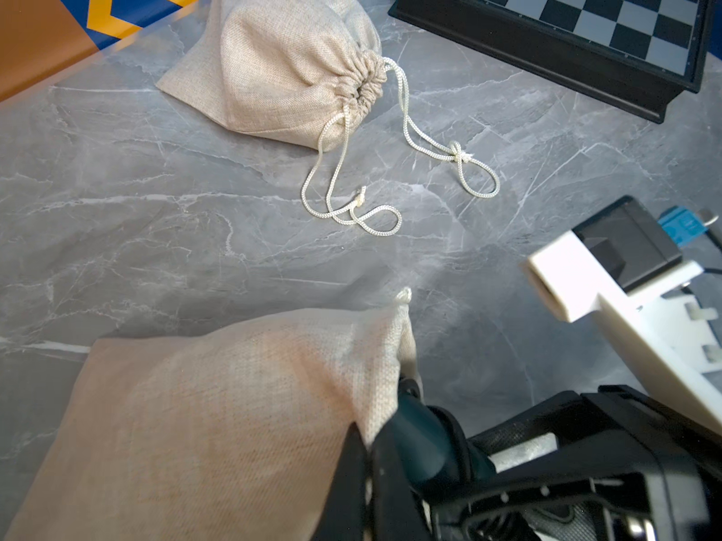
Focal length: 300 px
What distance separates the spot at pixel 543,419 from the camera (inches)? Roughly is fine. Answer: From the viewpoint of this photo, the spot at pixel 543,419 is 6 in away.
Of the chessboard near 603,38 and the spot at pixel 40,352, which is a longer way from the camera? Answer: Between the chessboard near 603,38 and the spot at pixel 40,352, the more distant from the lens is the chessboard near 603,38.
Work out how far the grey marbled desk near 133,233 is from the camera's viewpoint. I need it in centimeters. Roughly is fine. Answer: The grey marbled desk near 133,233 sits 27 cm from the camera.
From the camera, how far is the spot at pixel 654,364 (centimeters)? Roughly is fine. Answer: The camera sees the spot at pixel 654,364 at a depth of 11 cm.
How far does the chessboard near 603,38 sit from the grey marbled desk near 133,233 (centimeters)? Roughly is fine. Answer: The vector from the grey marbled desk near 133,233 to the chessboard near 603,38 has a length of 48 cm.
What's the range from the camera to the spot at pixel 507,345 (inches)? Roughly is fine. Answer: In camera coordinates, the spot at pixel 507,345 has a depth of 9 in.
